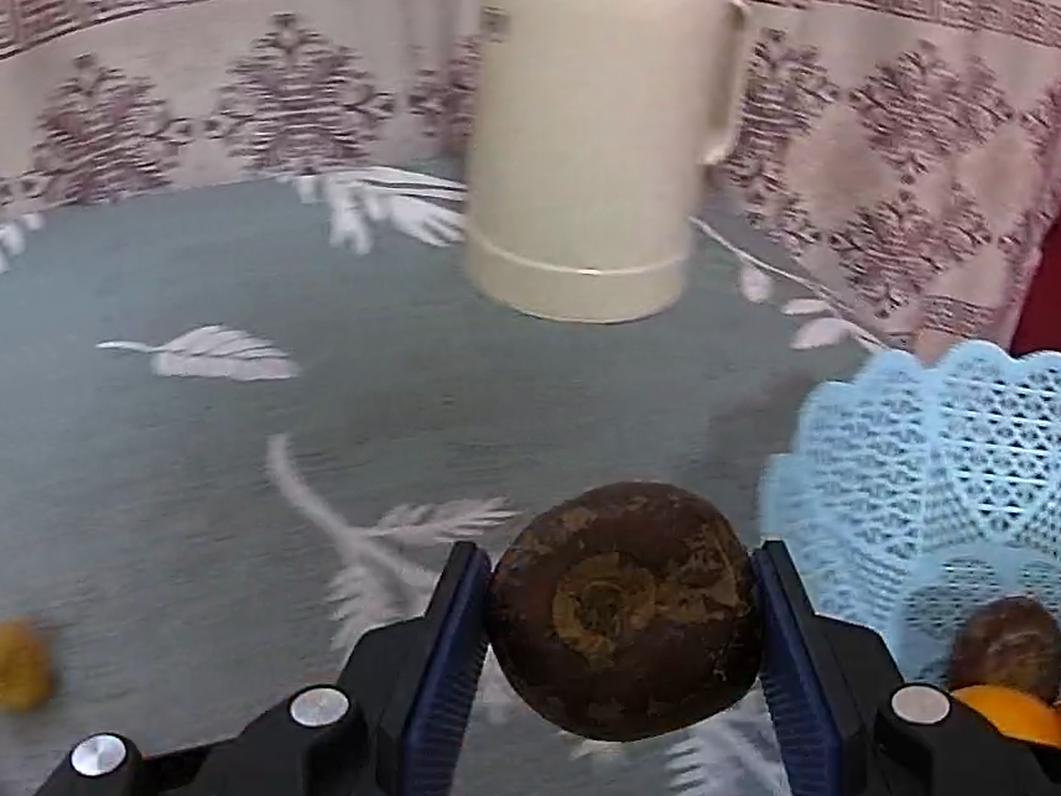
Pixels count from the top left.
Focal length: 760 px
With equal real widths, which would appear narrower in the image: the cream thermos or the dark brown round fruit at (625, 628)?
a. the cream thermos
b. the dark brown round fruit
a
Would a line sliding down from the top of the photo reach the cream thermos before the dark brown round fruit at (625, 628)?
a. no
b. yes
b
